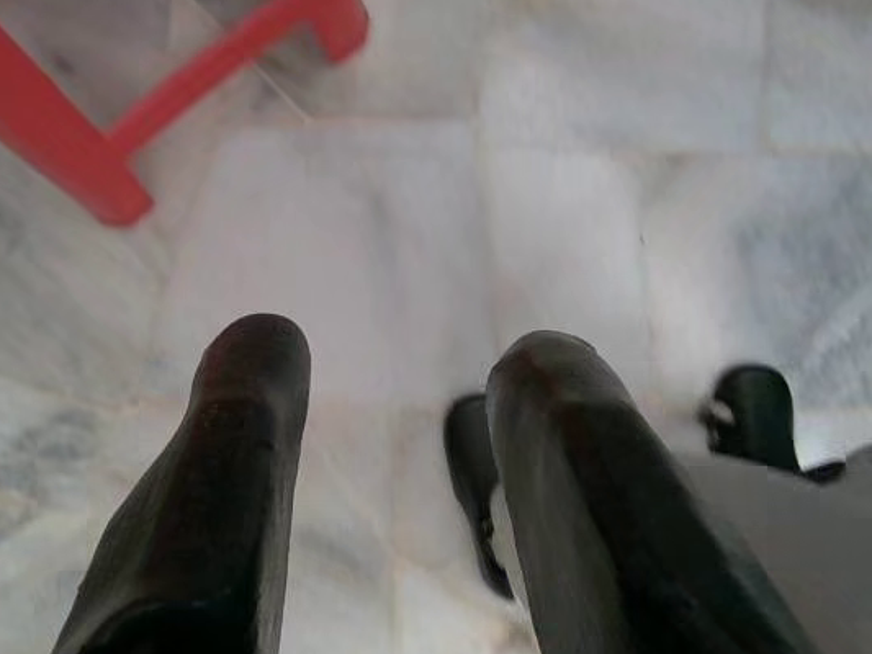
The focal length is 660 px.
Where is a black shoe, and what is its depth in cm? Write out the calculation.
Position in the image: (467, 437)
Edges: (459, 399), (496, 592)
Size in pixels = √((496 − 459)² + (592 − 399)²) = 197 px
Real size ≈ 19.4 cm
Depth = focal length × real size / size in pixels = 660 × 19.4 / 197 = 65.0 cm
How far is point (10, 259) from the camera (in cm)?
71.1
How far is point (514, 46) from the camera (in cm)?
68.7
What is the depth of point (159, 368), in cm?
69.2
